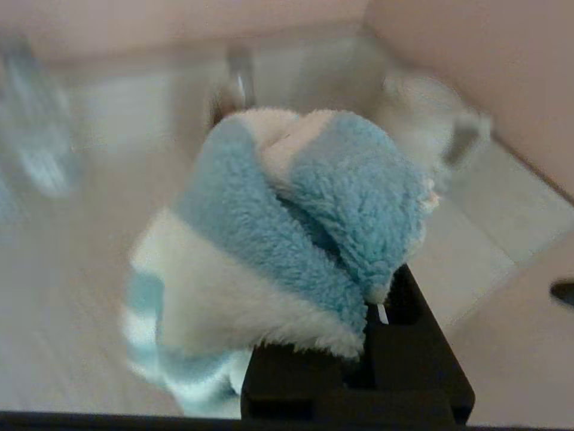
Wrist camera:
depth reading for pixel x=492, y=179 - 67 centimeters
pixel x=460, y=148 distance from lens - 67 centimeters
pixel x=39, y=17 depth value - 48 centimeters
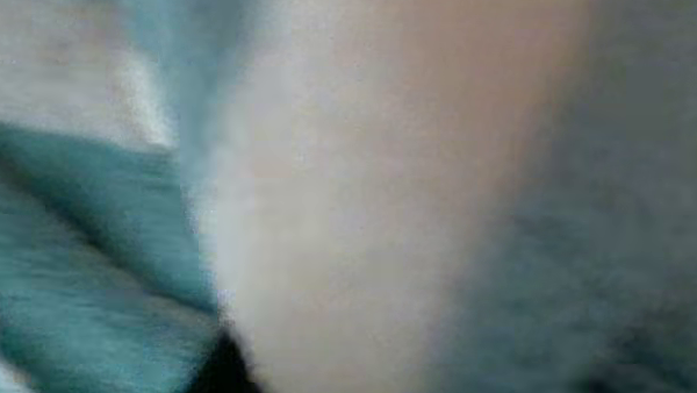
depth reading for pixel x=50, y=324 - 14 centimeters
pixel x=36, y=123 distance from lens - 14 centimeters
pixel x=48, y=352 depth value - 14 centimeters
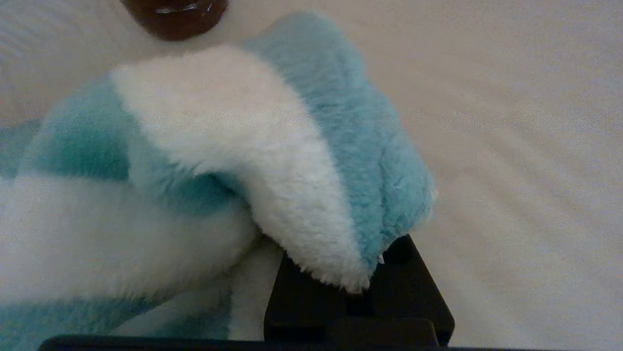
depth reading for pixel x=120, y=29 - 21 centimeters
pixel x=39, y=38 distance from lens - 21 centimeters
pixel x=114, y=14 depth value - 21 centimeters
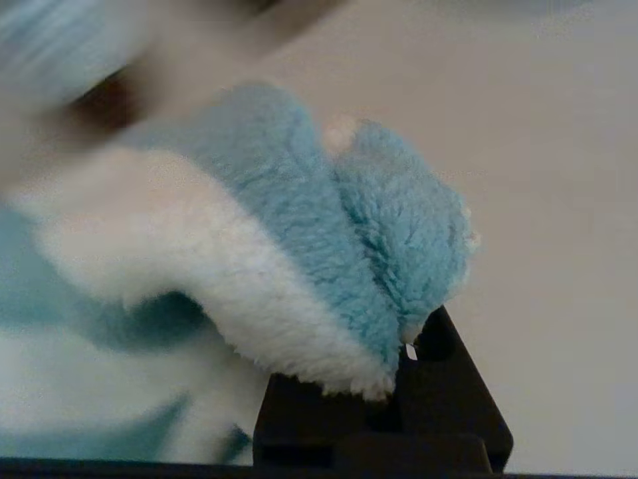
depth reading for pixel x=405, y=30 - 28 centimeters
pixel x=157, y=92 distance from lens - 28 centimeters
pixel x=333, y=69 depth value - 27 centimeters
